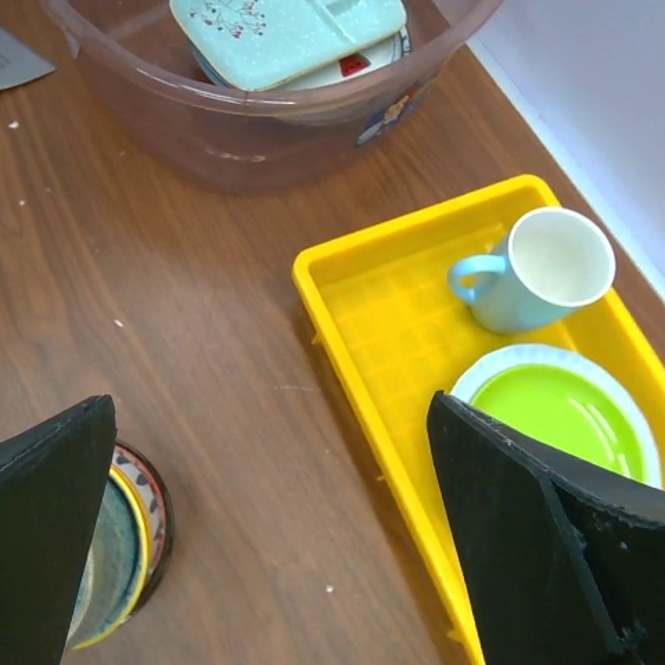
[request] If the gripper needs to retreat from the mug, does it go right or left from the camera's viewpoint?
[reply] left
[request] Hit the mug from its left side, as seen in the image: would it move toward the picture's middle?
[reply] no
